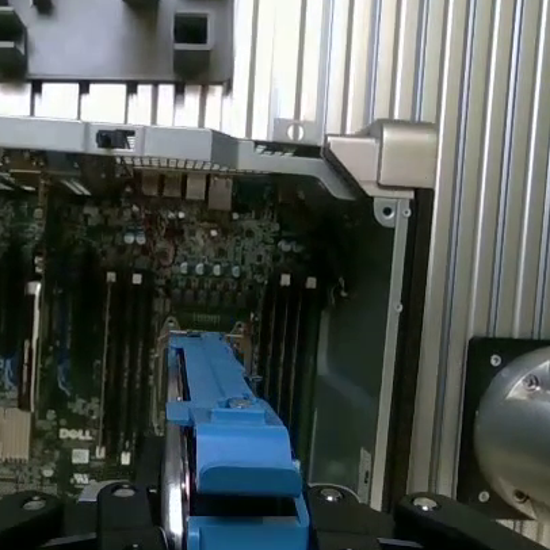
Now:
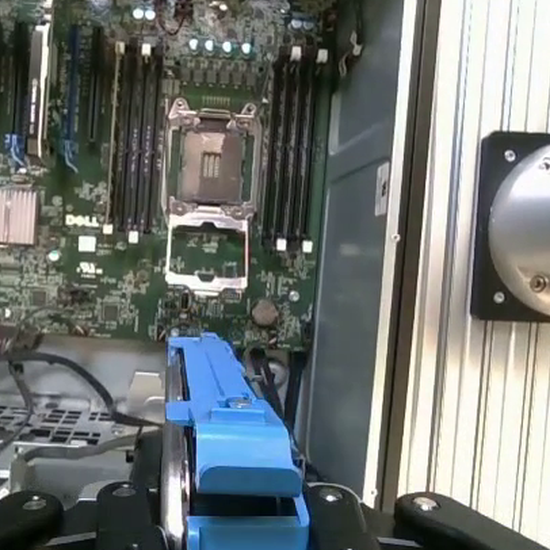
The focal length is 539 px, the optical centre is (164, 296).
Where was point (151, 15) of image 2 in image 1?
[141, 240]
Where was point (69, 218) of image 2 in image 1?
[63, 432]
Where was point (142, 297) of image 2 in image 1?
hidden
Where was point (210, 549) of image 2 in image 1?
moved
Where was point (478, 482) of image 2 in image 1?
out of view
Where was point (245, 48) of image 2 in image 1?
[235, 270]
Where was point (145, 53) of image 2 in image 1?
[136, 282]
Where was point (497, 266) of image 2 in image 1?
[482, 468]
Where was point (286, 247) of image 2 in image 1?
hidden
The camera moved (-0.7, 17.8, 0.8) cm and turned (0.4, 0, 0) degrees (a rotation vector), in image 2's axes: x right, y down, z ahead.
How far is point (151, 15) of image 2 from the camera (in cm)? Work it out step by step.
Same point in image 1: (141, 240)
Lens distortion: small
Without the rotation = (141, 240) rotated by (-0.4, 0, 0) degrees = (141, 244)
Shift in y = 244 - 15 = 229 px
Pixels from centre = 244 - 296 = -52 px
Depth = (focal length × move down - pixels from centre × move ahead) / shift = (539 × 17.8 - (-52) × 0.8) / 229 = (9594.2 - (-41.6)) / 229 = 9635.8 / 229 = 42.1 cm
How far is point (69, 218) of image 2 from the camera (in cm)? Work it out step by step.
Same point in image 1: (63, 432)
Lens distortion: small
Without the rotation = (63, 432) rotated by (-0.4, 0, 0) degrees = (63, 436)
Shift in y = 436 - 218 = 218 px
Pixels from centre = 436 - 296 = 140 px
Depth = (focal length × move down - pixels from centre × move ahead) / shift = (539 × 17.8 - 140 × 0.8) / 218 = (9594.2 - 112) / 218 = 9482.2 / 218 = 43.5 cm
